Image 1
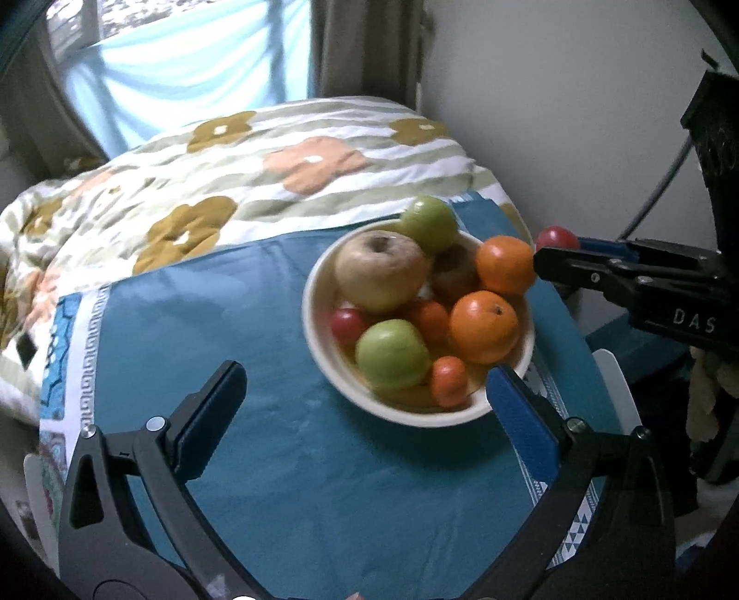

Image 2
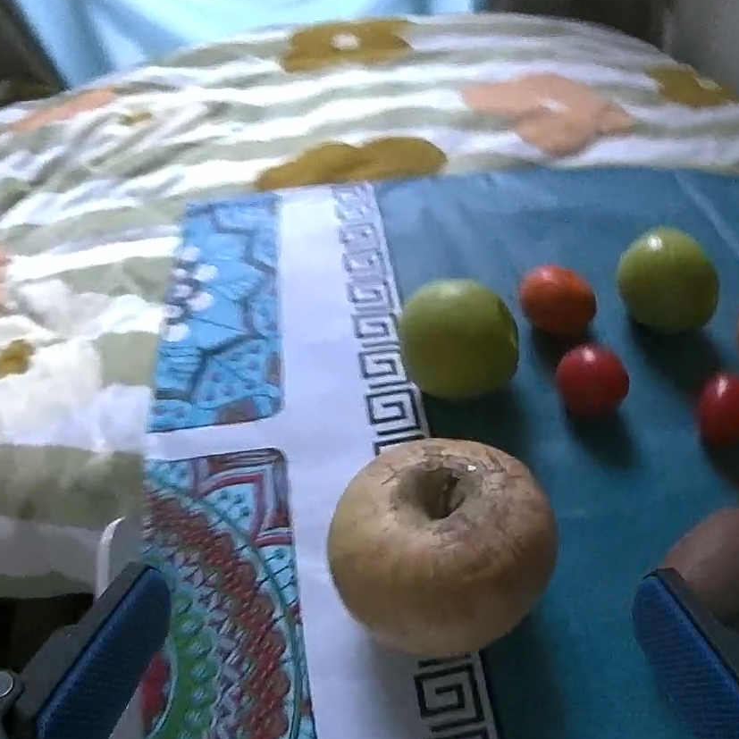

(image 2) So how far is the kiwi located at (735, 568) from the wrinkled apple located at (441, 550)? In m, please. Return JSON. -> {"estimate_m": 0.110}
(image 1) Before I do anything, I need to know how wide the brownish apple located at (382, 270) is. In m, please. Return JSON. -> {"estimate_m": 0.068}
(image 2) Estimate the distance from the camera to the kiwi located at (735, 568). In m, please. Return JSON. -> {"estimate_m": 0.164}
